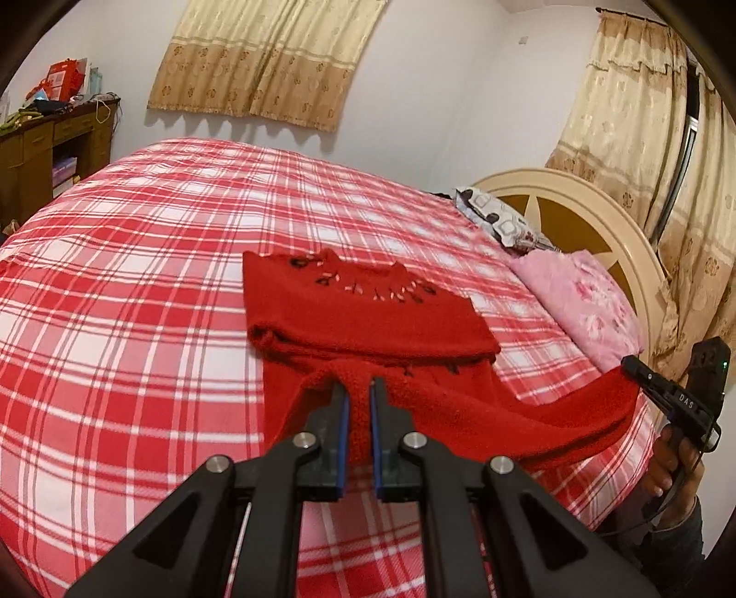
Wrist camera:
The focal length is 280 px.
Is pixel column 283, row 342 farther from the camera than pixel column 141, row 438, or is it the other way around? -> pixel column 283, row 342
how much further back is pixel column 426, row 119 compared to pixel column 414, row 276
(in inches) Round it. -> 52 inches
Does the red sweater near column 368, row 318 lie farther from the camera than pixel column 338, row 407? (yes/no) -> yes
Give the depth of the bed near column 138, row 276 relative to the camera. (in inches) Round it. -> 11 inches
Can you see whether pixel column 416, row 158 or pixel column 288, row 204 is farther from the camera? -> pixel column 416, row 158
